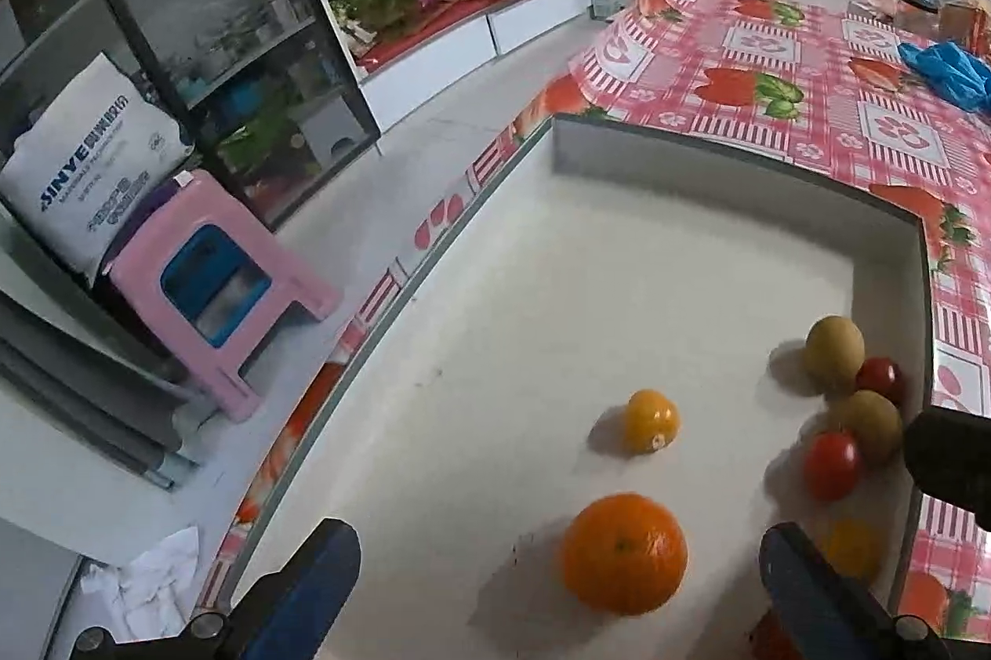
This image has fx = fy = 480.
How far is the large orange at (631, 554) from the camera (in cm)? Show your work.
Real size ~ 3.8 cm
Opposite edges: (560, 554), (687, 554)
Size in the image = 687 - 560 = 127 px
Distance = focal length * real size / size in the image = 480 * 3.8 / 127 = 14.4 cm
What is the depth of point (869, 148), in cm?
25.9
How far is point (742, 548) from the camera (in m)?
0.158
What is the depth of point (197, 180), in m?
0.649
